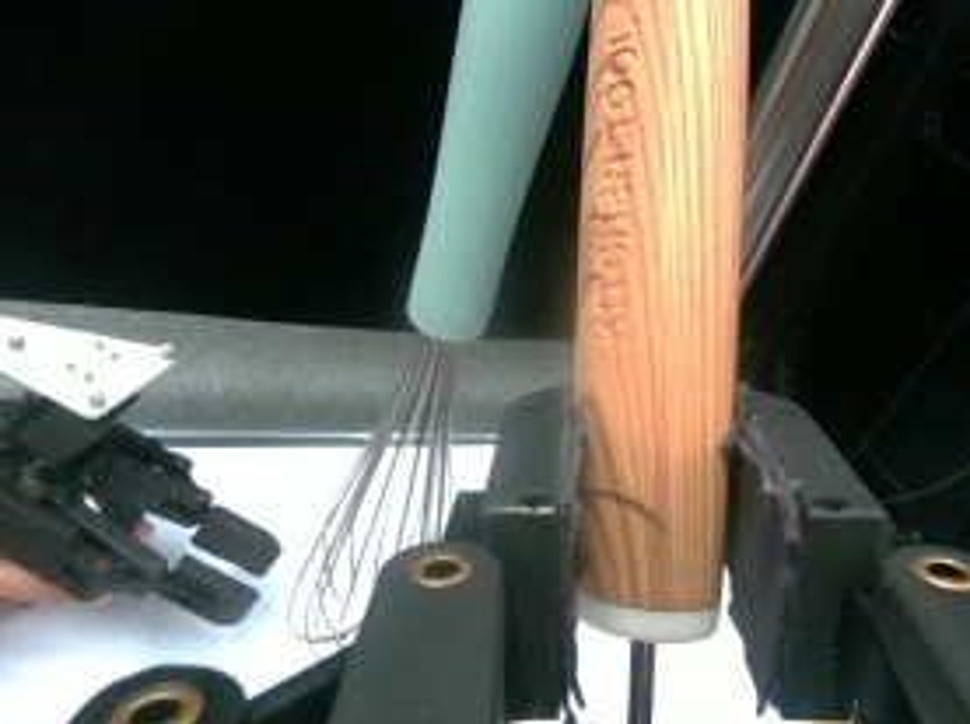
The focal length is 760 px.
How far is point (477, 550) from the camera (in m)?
0.074
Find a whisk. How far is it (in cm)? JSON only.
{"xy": [499, 131], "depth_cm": 16.5}
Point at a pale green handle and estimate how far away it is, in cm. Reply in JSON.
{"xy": [446, 288], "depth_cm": 18.9}
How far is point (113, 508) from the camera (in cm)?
36.5
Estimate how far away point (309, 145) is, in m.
1.107
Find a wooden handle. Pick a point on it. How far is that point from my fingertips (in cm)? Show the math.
Where the fingertips would meet: pixel (633, 463), depth ≈ 11.2 cm
Wooden handle: pixel (663, 92), depth ≈ 9.3 cm
Forward = object depth - fingertip depth = 9.3 - 11.2 = -1.9 cm
Right of the fingertips ≈ 0.2 cm
Down from the fingertips ≈ -4.7 cm
Distance = √(forward² + right² + down²) = √((-1.9)² + 0.2² + (-4.7)²) = 5.1 cm
